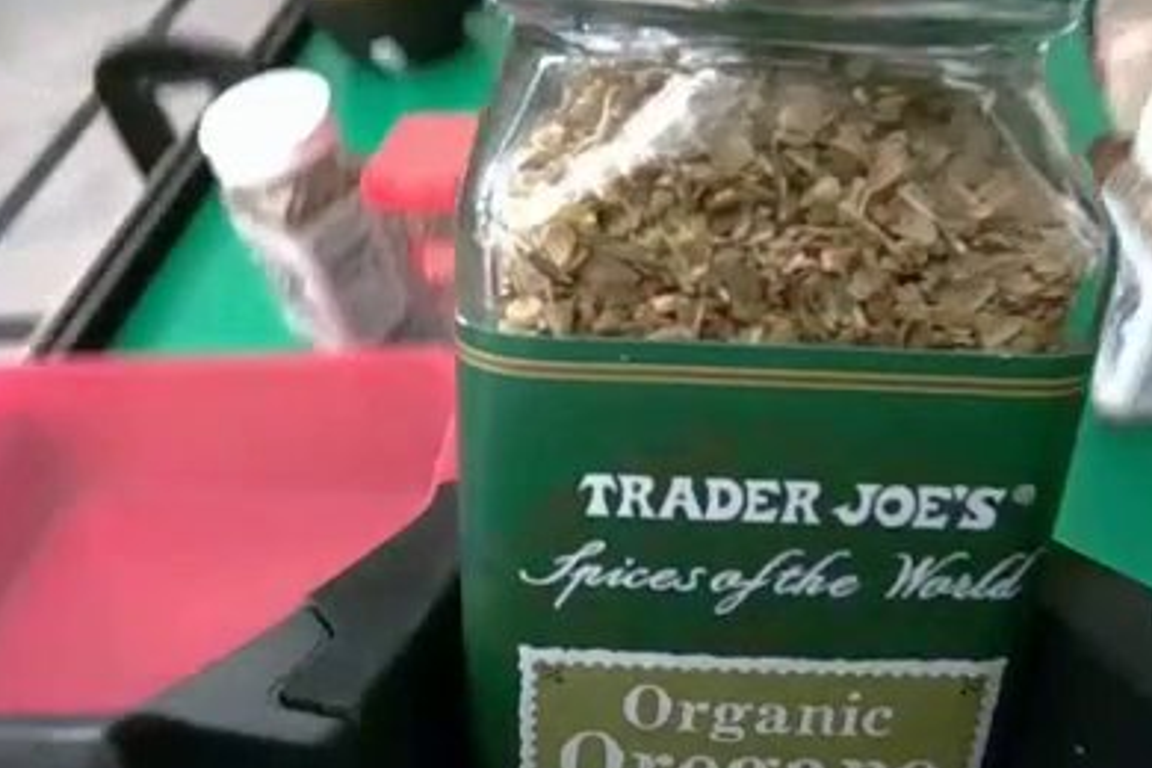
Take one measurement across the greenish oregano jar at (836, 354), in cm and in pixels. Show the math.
Real size ≈ 4.0 cm
Endpoints: (462, 344), (1090, 361)
Apparent size = √((1090 - 462)² + (361 - 344)²) = 628 px
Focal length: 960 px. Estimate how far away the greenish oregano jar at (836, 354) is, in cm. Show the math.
Depth = focal length × real size / apparent size = 960 × 4.0 / 628 = 6.1 cm
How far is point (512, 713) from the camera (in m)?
0.07
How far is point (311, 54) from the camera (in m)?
0.59
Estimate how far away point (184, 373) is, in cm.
31.6
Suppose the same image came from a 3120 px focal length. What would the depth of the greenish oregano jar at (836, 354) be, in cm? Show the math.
Depth = focal length × real size / apparent size = 3120 × 4.0 / 628 = 19.9 cm
